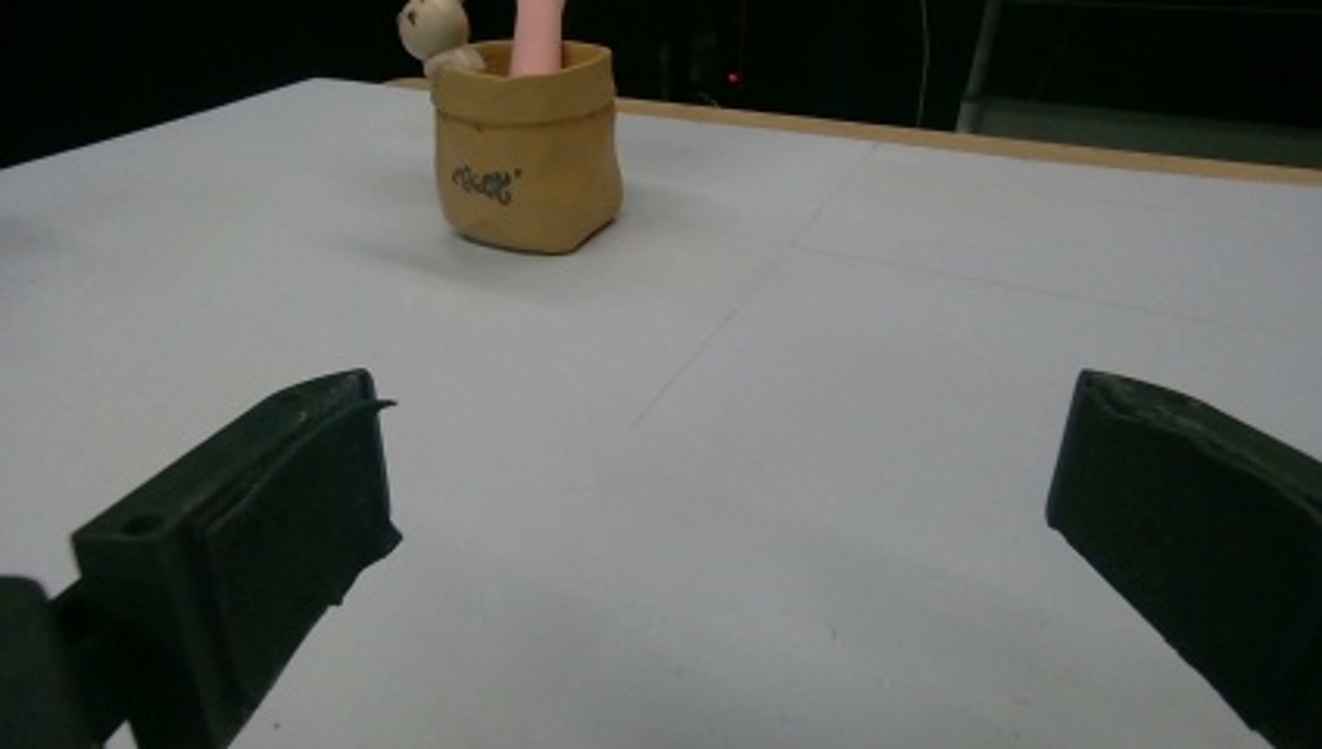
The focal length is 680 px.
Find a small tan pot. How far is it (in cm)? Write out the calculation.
Position in the image: (528, 145)
Edge pixels: (437, 154), (611, 141)
Size in the image = sqrt((611 - 437)**2 + (154 - 141)**2) = 174 px
Actual size ~ 7.6 cm
Distance = focal length * actual size / size in the image = 680 * 7.6 / 174 = 29.7 cm
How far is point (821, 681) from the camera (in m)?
0.139
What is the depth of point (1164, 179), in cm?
33.6
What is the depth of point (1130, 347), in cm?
22.5
